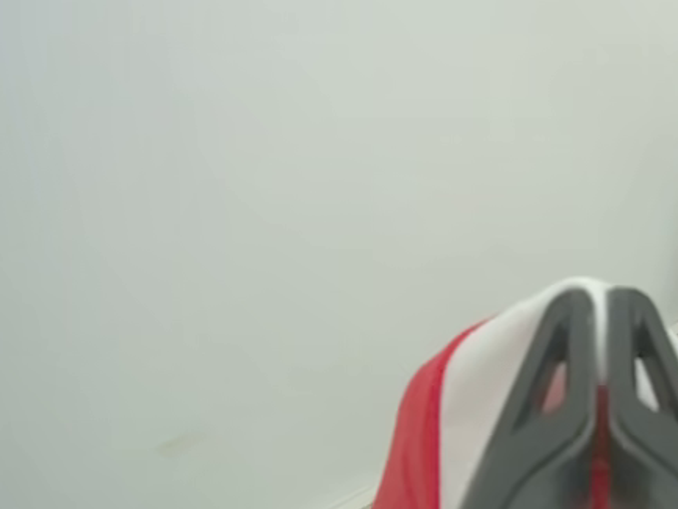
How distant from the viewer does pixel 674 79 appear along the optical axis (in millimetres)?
537

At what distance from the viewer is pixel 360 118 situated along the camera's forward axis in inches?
18.95

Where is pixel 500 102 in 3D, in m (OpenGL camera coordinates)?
(0.105, 0.102, -0.505)

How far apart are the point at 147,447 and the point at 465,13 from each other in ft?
1.110

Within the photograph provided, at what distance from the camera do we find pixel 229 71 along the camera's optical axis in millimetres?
448

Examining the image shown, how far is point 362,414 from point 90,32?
30.7cm

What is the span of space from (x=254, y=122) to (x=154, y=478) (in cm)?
24.5

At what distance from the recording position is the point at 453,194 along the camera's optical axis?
524 mm

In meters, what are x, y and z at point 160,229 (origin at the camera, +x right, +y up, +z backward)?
(-0.095, 0.013, -0.474)

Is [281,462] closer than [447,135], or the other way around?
[447,135]

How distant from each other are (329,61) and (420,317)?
0.194 meters

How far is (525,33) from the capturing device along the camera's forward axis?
19.19 inches

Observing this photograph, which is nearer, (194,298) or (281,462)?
(194,298)

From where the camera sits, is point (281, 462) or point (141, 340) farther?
point (281, 462)

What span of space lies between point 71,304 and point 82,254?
31 millimetres

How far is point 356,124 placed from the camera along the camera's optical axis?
1.580 feet

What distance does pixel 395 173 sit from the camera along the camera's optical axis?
0.503 meters

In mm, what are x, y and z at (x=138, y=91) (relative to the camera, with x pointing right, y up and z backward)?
(-99, 83, -439)

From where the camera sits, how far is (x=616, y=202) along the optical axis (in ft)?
1.878

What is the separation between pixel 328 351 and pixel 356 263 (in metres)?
0.068

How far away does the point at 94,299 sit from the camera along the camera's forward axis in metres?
0.480
